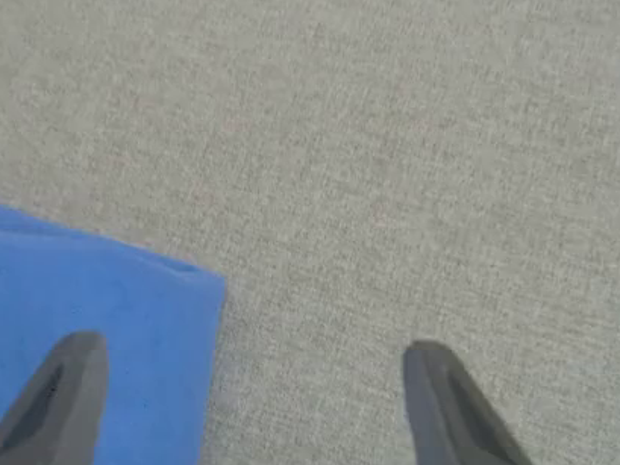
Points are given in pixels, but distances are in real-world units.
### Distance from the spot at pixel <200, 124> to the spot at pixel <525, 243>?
112 mm.

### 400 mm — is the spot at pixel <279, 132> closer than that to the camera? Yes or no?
Yes.

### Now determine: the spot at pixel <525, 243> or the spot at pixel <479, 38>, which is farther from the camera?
The spot at pixel <479, 38>.

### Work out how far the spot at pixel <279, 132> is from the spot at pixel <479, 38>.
80 mm.

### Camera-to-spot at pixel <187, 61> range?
271 mm.

